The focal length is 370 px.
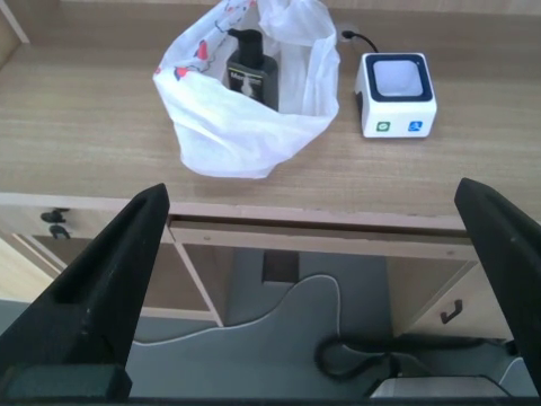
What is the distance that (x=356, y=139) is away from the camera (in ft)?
1.792

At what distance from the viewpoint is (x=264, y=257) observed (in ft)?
4.059

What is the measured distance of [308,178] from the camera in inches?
19.92

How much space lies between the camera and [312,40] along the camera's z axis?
582mm

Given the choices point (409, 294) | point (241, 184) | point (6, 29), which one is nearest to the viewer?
point (241, 184)

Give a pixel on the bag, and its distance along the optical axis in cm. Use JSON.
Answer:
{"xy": [242, 129], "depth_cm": 45.4}

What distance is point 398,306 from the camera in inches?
40.80

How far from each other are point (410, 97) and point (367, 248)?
0.734 ft

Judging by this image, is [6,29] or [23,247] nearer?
[6,29]

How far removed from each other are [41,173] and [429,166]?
1.748ft

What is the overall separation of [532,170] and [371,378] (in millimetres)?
725

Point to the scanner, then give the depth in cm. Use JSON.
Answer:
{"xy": [398, 95], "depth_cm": 51.4}

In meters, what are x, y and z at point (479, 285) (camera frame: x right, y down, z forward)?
(0.387, 0.155, 0.690)

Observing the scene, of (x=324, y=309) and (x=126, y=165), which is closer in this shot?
(x=126, y=165)

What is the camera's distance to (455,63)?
2.118ft

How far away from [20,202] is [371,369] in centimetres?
92.0

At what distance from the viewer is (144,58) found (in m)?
0.662

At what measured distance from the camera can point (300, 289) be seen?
1158 mm

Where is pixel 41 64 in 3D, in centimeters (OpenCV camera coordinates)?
(-39.5, -23.8, 65.4)
